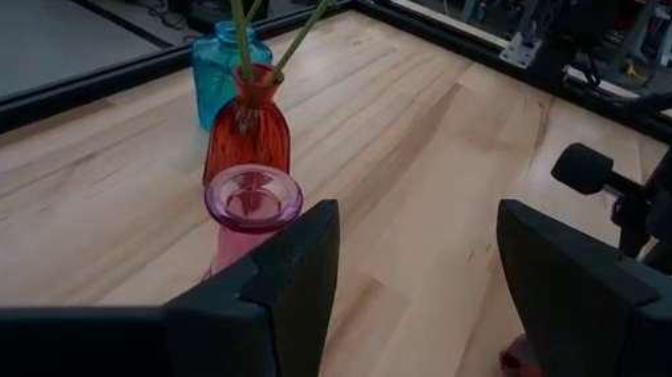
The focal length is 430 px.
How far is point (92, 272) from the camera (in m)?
0.269
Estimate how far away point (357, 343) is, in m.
0.276
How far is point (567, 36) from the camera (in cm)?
65.4
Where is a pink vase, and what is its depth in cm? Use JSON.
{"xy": [254, 195], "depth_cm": 15.8}
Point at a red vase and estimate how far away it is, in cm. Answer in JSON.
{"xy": [249, 137], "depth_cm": 31.3}
